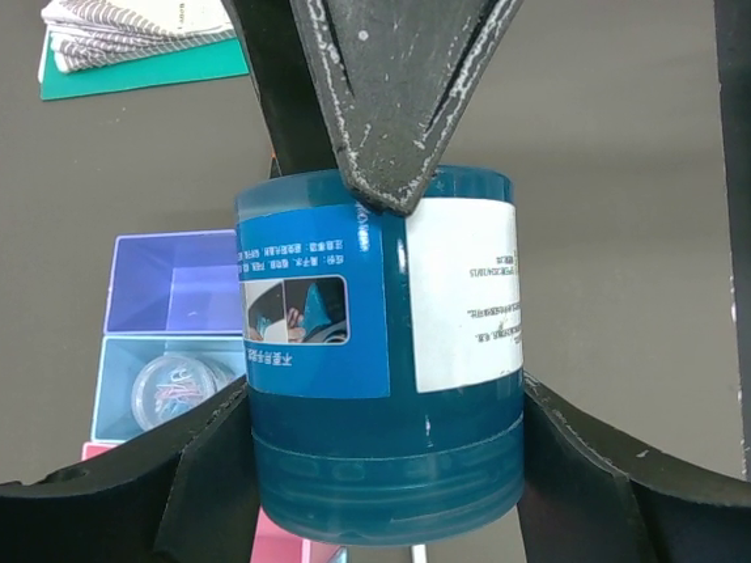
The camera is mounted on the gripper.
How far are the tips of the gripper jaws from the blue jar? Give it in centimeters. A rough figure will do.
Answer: 5
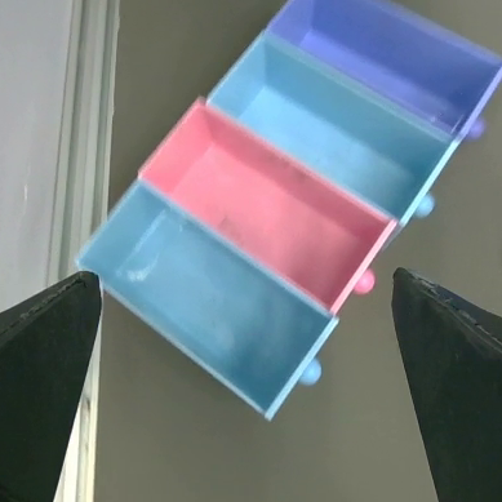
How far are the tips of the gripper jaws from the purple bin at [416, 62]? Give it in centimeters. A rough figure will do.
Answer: 33
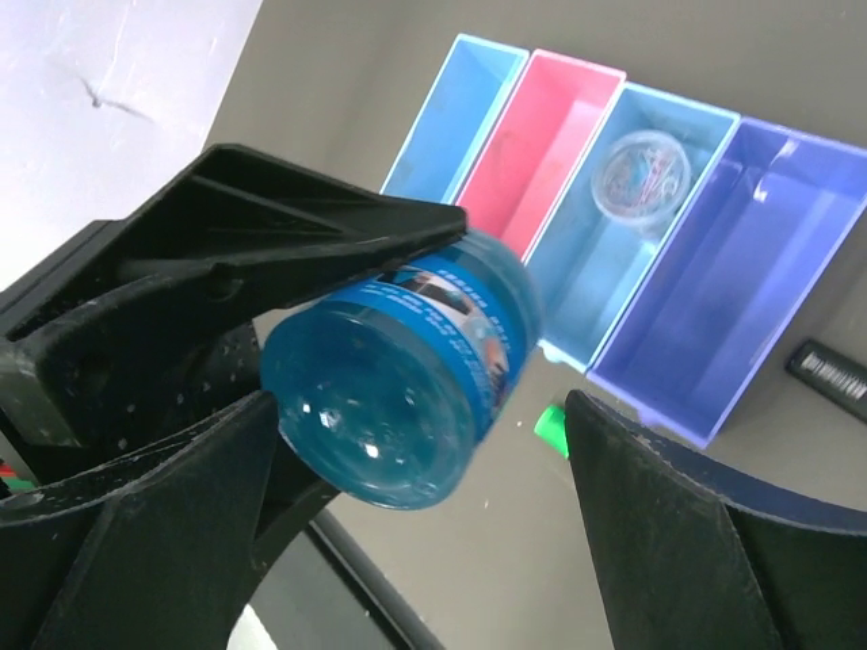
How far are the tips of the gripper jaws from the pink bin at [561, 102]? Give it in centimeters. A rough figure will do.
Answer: 34
